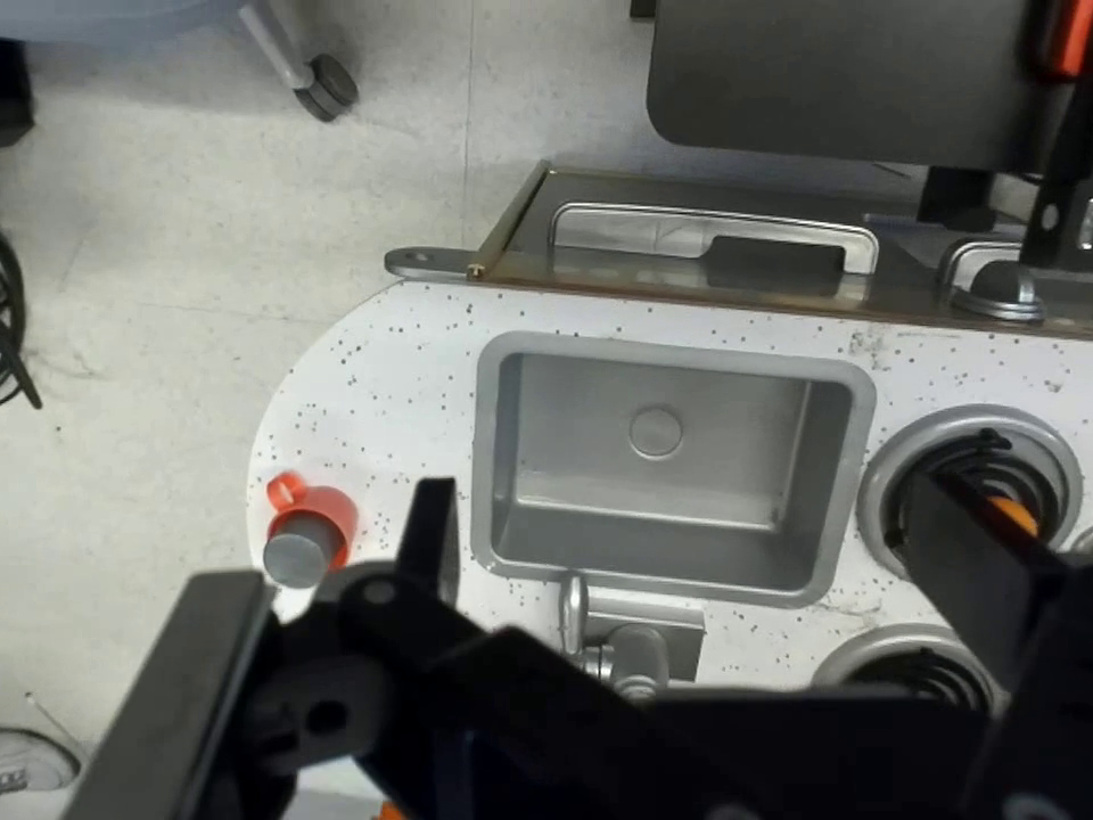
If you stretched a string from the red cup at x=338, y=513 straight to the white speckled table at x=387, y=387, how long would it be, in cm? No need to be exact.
9 centimetres
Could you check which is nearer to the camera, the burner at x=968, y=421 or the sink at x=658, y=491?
the burner
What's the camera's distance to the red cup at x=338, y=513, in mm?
567 millimetres
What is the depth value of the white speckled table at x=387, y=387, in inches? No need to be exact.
22 inches
